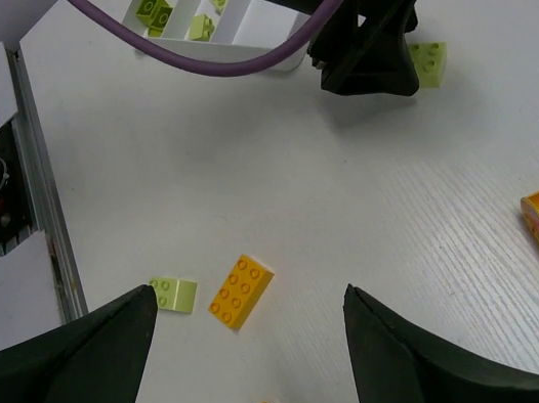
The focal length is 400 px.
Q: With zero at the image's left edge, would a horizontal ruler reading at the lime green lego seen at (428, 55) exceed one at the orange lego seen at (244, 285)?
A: yes
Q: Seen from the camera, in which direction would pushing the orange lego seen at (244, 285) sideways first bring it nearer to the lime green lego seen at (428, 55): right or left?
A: right
